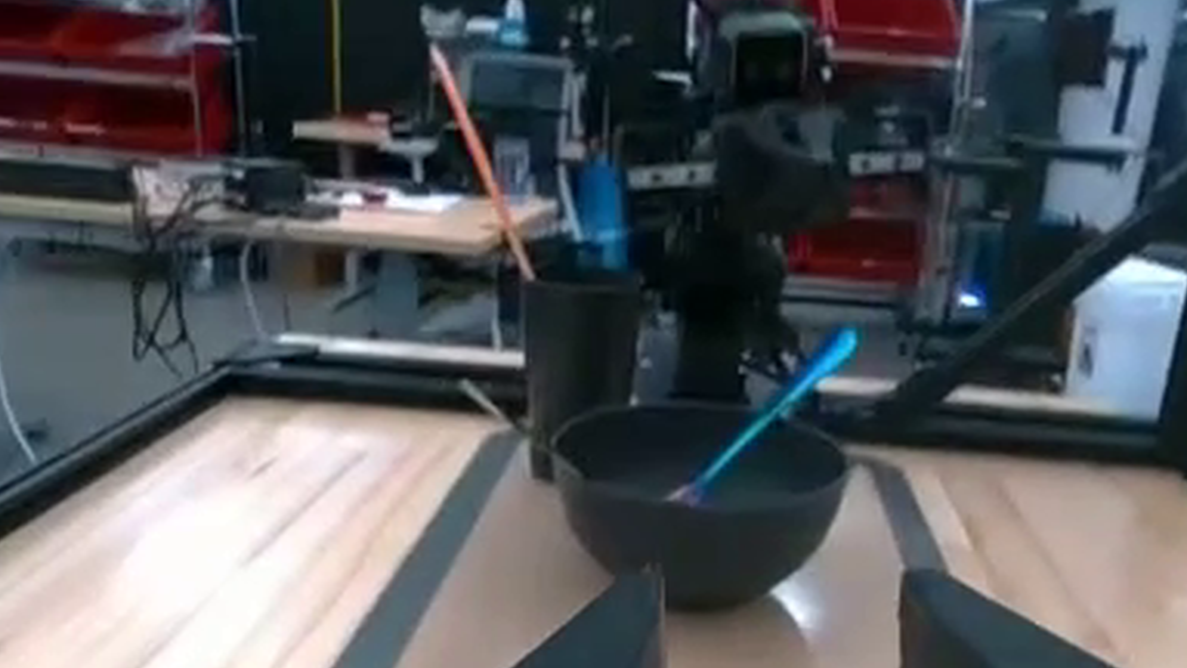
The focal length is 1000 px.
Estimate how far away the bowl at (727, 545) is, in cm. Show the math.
Physical span ≈ 12.8 cm
Edges: (564, 507), (839, 507)
Apparent span = 839 - 564 = 275 px
Distance from the camera = focal length * physical span / apparent span = 1000 * 12.8 / 275 = 46.5 cm
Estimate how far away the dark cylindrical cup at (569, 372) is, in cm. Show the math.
Physical span ≈ 6.5 cm
Edges: (527, 372), (632, 372)
Apparent span = 632 - 527 = 105 px
Distance from the camera = focal length * physical span / apparent span = 1000 * 6.5 / 105 = 61.9 cm
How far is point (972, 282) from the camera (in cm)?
457.2
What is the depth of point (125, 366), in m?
3.509
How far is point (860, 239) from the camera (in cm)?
491.3
